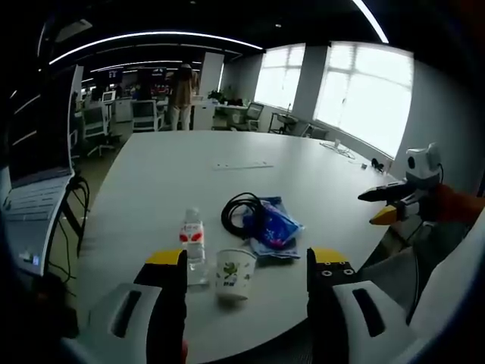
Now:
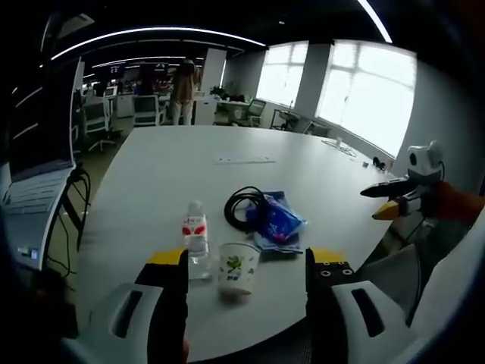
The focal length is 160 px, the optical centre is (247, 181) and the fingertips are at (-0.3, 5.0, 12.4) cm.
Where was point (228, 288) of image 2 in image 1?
[225, 294]
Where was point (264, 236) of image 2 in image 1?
[260, 242]
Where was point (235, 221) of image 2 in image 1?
[232, 227]
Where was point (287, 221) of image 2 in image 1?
[284, 226]
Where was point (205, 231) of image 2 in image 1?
[202, 238]
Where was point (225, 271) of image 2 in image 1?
[222, 277]
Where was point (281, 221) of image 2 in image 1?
[278, 226]
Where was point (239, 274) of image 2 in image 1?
[235, 280]
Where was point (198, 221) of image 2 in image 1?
[195, 228]
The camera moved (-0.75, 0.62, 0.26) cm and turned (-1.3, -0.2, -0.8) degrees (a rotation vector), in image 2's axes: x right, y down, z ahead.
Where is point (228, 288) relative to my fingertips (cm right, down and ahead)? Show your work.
In image 1: (225, 294)
Lens distortion: too large to triangulate
Depth by eye ≈ 19.8 cm
Right of the camera ≈ -2.8 cm
Down from the camera ≈ 15.9 cm
From the fingertips = (right, down, depth) - fingertips = (-2.8, 15.9, 19.8) - (-0.3, 5.0, 12.4) = (-2.5, 10.9, 7.4) cm
Between the fingers? no
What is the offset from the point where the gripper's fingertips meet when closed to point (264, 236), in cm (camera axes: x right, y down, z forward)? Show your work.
In image 1: (260, 242)
Lens distortion: small
Without the rotation = (260, 242) rotated by (1.3, 0.2, 0.8) degrees = (260, 238)
Disparity in x = 260 - 264 = -4 px, too small to triangulate
Depth by eye ≈ 34.1 cm
Right of the camera ≈ 3.7 cm
Down from the camera ≈ 12.4 cm
From the fingertips = (right, down, depth) - fingertips = (3.7, 12.4, 34.1) - (-0.3, 5.0, 12.4) = (4.0, 7.4, 21.7) cm
Between the fingers? no
